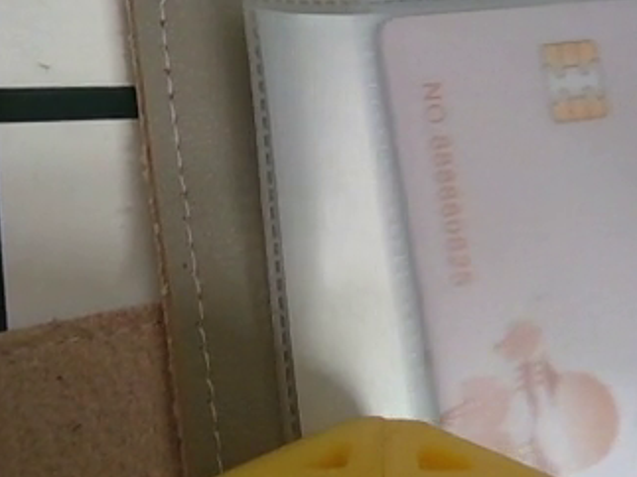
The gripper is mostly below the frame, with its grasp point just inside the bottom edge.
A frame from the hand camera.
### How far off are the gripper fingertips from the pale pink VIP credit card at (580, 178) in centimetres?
4.6

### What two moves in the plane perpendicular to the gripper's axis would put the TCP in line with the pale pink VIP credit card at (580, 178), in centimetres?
2.7 to the right; 2.3 up

